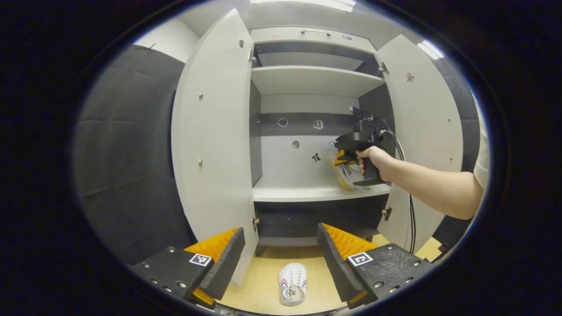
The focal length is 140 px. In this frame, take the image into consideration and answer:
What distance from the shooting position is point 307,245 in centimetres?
42.1

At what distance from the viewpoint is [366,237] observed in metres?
0.40

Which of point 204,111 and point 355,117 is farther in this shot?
point 355,117

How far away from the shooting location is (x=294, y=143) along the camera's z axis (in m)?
0.66

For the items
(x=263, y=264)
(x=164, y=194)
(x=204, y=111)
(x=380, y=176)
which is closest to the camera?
(x=204, y=111)

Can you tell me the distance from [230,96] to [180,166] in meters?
0.20

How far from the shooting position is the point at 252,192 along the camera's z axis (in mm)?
406

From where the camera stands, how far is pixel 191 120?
0.451 ft

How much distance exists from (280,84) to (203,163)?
0.53m

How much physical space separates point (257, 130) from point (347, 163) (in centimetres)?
37.7

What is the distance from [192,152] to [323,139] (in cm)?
60.3

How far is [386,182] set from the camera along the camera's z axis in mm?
434

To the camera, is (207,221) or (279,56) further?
(279,56)

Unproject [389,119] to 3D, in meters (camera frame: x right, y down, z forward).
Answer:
(0.410, -0.177, 0.389)

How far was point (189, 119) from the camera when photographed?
0.13 meters

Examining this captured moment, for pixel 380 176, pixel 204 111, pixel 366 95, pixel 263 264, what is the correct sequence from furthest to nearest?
pixel 366 95
pixel 263 264
pixel 380 176
pixel 204 111

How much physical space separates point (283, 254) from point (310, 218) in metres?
0.23

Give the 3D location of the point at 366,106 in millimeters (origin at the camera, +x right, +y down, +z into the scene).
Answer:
(415, -295, 543)

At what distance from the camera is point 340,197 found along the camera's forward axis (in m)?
0.40

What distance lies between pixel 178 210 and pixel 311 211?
850mm

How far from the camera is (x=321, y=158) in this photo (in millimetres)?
662

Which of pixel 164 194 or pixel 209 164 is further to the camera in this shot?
pixel 164 194

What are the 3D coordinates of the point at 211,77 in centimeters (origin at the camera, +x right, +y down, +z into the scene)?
(-10.7, -14.7, 16.1)
